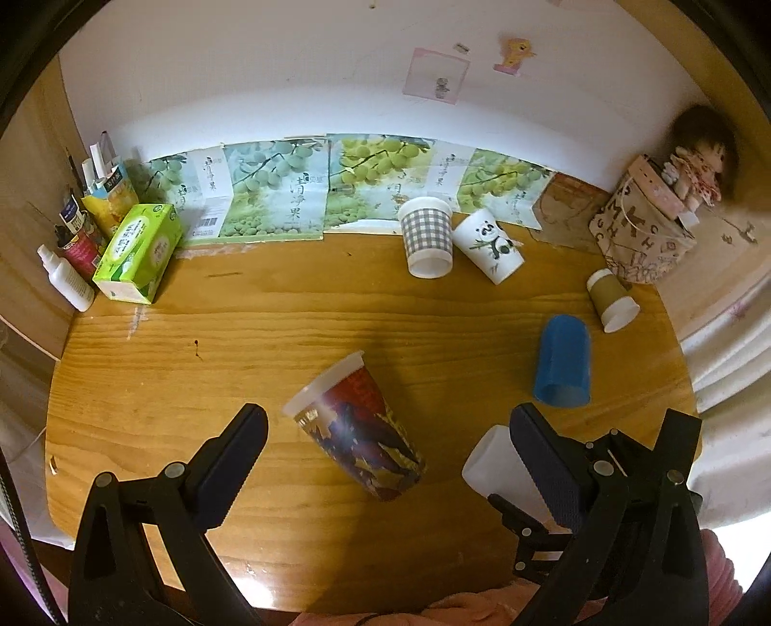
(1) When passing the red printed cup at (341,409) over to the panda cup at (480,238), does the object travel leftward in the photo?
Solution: no
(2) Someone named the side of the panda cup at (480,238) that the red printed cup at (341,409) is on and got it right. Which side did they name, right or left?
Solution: left
